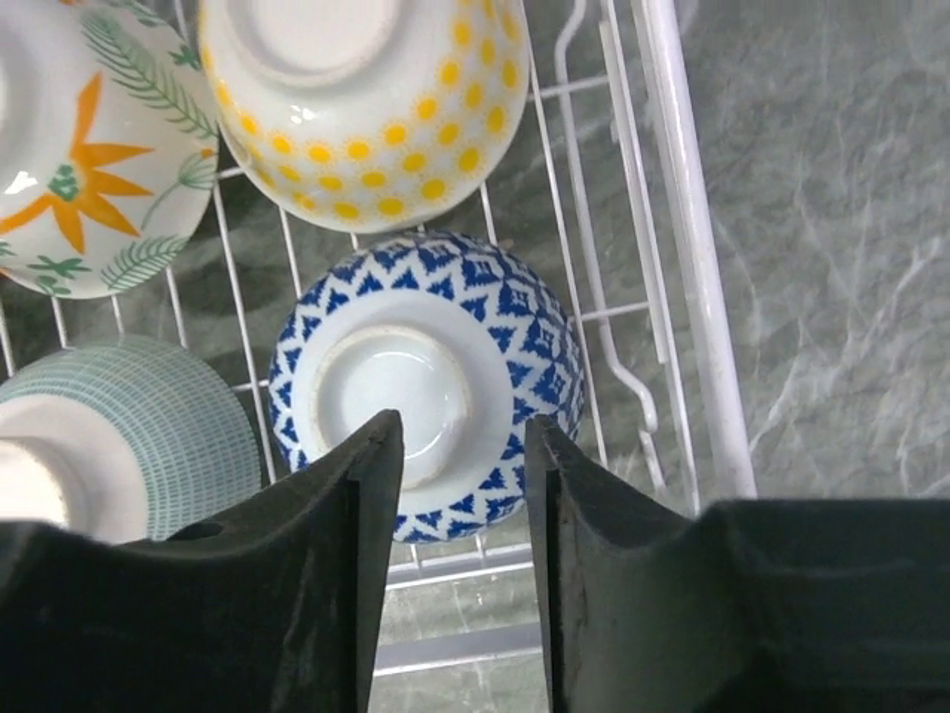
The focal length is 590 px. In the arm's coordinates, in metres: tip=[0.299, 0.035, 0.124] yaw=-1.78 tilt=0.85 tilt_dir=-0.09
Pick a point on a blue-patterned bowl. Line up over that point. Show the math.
Blue-patterned bowl: pixel (434, 326)
Going straight down, the gripper lands at: (483, 408)
Error right in the image ≈ -0.014 m
Error up in the image ≈ 0.024 m
Image right, in the arm's axes = (cos(yaw), sin(yaw)) = (cos(-1.78), sin(-1.78)) = (-0.208, -0.978)
Image up, in the arm's axes = (-sin(yaw), cos(yaw)) = (0.978, -0.208)
Move = error right × image right + error up × image up = -0.014 × (-0.208, -0.978) + 0.024 × (0.978, -0.208) = (0.026, 0.009) m
Goal = tip + move = (0.299, 0.035) + (0.026, 0.009) = (0.325, 0.044) m
Length of the move = √(0.026² + 0.009²) = 0.028 m
Lined up to begin with (within 0.02 m)? 0.028 ≥ 0.02, so no
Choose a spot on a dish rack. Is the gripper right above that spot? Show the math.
Dish rack: pixel (658, 33)
Going straight down, the gripper lands at: (483, 408)
Error right in the image ≈ 0.042 m
Error up in the image ≈ 0.085 m
Image right, in the arm's axes = (cos(yaw), sin(yaw)) = (cos(-1.78), sin(-1.78)) = (-0.208, -0.978)
Image up, in the arm's axes = (-sin(yaw), cos(yaw)) = (0.978, -0.208)
Move = error right × image right + error up × image up = 0.042 × (-0.208, -0.978) + 0.085 × (0.978, -0.208) = (0.074, -0.059) m
Goal = tip + move = (0.299, 0.035) + (0.074, -0.059) = (0.373, -0.024) m
Length of the move = √(0.074² + (-0.059)²) = 0.095 m
Lined up (within 0.02 m)? 0.095 ≥ 0.02, so no
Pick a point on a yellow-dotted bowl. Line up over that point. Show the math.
Yellow-dotted bowl: pixel (371, 112)
Going straight down, the gripper lands at: (483, 408)
Error right in the image ≈ -0.035 m
Error up in the image ≈ 0.087 m
Image right, in the arm's axes = (cos(yaw), sin(yaw)) = (cos(-1.78), sin(-1.78)) = (-0.208, -0.978)
Image up, in the arm's axes = (-sin(yaw), cos(yaw)) = (0.978, -0.208)
Move = error right × image right + error up × image up = -0.035 × (-0.208, -0.978) + 0.087 × (0.978, -0.208) = (0.092, 0.016) m
Goal = tip + move = (0.299, 0.035) + (0.092, 0.016) = (0.391, 0.051) m
Length of the move = √(0.092² + 0.016²) = 0.093 m
Lined up to begin with (within 0.02 m)? 0.093 ≥ 0.02, so no
